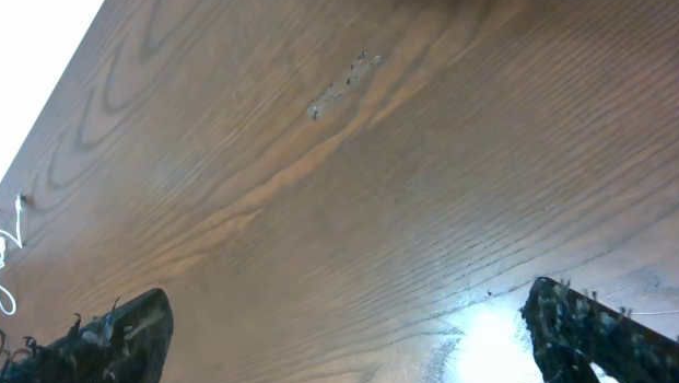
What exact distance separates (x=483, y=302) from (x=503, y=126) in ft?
0.433

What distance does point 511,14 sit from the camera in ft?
0.791

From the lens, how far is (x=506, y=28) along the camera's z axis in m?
0.243

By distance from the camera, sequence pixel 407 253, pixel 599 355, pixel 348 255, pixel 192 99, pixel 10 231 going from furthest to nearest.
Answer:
pixel 10 231 > pixel 192 99 > pixel 348 255 > pixel 407 253 > pixel 599 355

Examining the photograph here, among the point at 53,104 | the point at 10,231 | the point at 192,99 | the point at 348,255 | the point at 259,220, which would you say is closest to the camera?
the point at 348,255

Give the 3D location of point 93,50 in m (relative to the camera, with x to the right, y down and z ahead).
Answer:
(-0.330, -0.188, 0.470)

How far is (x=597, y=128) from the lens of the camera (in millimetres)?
225

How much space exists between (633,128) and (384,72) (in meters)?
0.171

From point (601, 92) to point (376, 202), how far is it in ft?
0.565

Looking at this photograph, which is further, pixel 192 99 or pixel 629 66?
pixel 192 99

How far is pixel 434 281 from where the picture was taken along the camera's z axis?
11.24 inches

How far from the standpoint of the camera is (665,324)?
0.220 metres

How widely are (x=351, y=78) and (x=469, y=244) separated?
166 mm

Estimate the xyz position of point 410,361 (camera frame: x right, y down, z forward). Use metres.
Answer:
(0.061, 0.145, 0.302)

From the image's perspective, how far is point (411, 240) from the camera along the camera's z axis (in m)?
0.291

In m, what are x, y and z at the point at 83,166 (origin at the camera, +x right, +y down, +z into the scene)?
(-0.370, -0.035, 0.508)

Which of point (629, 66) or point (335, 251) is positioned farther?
point (335, 251)

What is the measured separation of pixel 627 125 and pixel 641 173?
3.1cm

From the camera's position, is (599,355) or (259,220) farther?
(259,220)

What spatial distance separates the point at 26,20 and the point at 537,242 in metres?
0.588

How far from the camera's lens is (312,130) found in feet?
1.063

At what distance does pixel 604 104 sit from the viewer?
222mm

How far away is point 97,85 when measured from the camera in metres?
0.473
